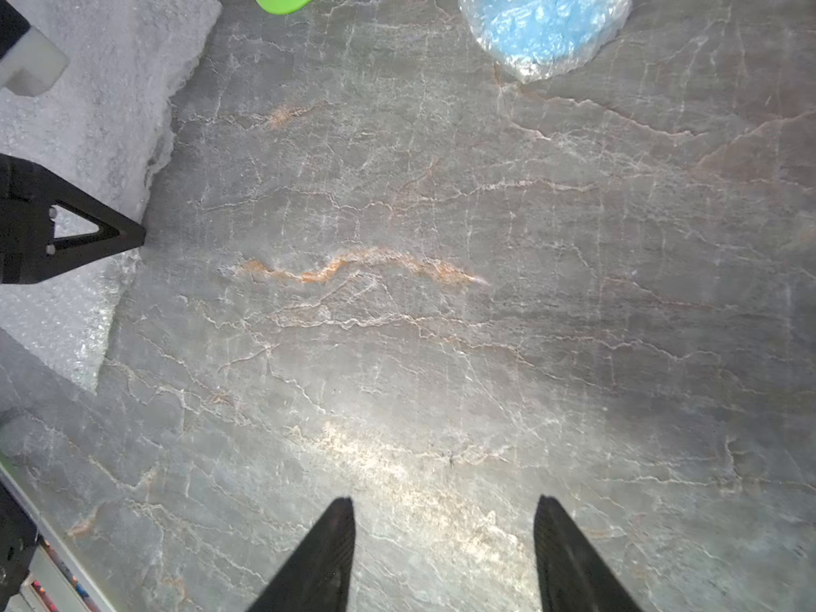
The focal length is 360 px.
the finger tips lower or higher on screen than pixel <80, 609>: higher
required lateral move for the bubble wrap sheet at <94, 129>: left
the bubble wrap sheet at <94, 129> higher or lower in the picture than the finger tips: higher
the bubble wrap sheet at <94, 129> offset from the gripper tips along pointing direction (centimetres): 28.8
